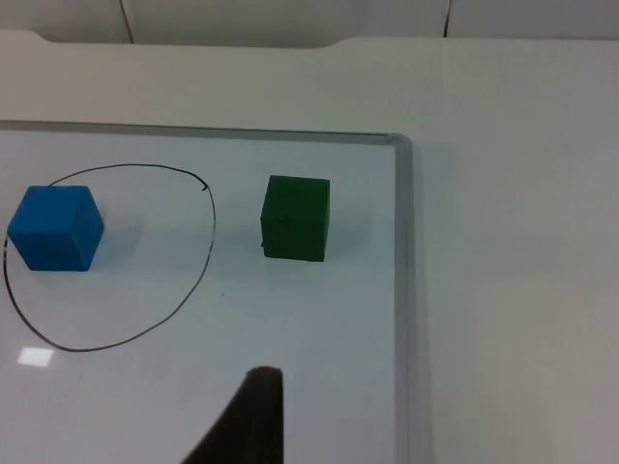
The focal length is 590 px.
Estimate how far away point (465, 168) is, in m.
0.560
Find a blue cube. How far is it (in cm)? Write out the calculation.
Location: (55, 227)
Edges: (55, 186), (55, 271)
Apparent size = 271 - 186 = 85 px
True size ≈ 6.9 cm
Distance from the camera = focal length * true size / apparent size = 590 * 6.9 / 85 = 47.9 cm
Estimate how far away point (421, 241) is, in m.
0.501
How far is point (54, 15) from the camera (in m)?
0.760
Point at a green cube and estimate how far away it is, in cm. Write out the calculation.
Location: (295, 216)
Edges: (291, 258), (298, 177)
Apparent size = sqrt((298 - 291)^2 + (258 - 177)^2) = 81 px
True size ≈ 6.6 cm
Distance from the camera = focal length * true size / apparent size = 590 * 6.6 / 81 = 48.1 cm
